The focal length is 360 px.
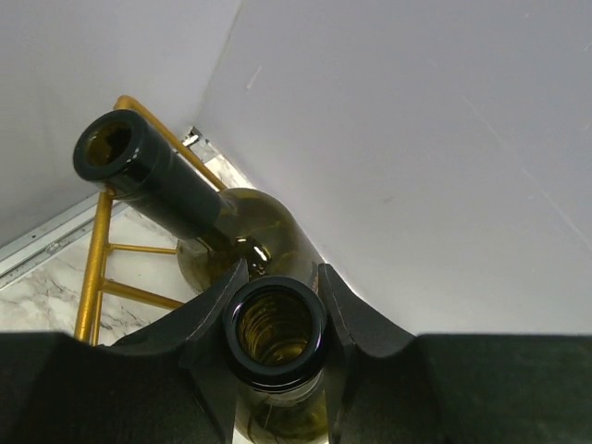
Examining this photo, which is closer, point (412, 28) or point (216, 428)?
point (216, 428)

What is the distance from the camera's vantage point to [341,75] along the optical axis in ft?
0.97

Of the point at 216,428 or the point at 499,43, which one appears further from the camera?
the point at 499,43

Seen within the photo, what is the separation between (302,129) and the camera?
1.161 ft

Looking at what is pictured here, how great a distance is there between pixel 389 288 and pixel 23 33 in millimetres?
378

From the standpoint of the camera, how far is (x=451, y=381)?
0.03 metres

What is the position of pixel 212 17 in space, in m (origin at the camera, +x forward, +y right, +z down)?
(0.292, -0.071, -0.170)

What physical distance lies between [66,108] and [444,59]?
26.0 cm

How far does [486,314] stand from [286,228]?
0.26 m

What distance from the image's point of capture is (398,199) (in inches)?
13.34

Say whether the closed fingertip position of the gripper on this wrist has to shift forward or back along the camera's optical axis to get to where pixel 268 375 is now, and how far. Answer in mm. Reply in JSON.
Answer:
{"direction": "back", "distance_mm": 52}

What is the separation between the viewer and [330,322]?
98mm

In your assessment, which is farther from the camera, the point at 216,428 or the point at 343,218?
the point at 343,218

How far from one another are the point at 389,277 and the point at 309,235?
0.351 ft

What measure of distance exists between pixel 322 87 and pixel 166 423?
0.30 m

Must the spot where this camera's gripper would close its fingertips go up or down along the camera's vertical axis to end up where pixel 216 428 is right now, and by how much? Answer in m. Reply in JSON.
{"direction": "down", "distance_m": 0.035}

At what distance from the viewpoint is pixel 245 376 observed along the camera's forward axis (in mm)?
99

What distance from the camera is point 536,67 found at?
221 millimetres

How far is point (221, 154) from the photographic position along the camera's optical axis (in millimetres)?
437

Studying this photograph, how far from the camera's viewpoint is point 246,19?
315mm

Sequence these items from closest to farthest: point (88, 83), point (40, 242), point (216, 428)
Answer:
point (216, 428), point (88, 83), point (40, 242)

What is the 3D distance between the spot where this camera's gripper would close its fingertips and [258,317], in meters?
0.04

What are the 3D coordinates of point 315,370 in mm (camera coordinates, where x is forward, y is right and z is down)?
(102, 5, 41)

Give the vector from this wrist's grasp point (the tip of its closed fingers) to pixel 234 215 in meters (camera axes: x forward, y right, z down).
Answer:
(0.031, -0.025, -0.025)

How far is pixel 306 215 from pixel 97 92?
24.2 cm

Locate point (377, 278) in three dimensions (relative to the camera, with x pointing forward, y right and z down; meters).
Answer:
(0.419, 0.091, 0.060)

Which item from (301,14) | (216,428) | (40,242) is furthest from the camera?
(40,242)
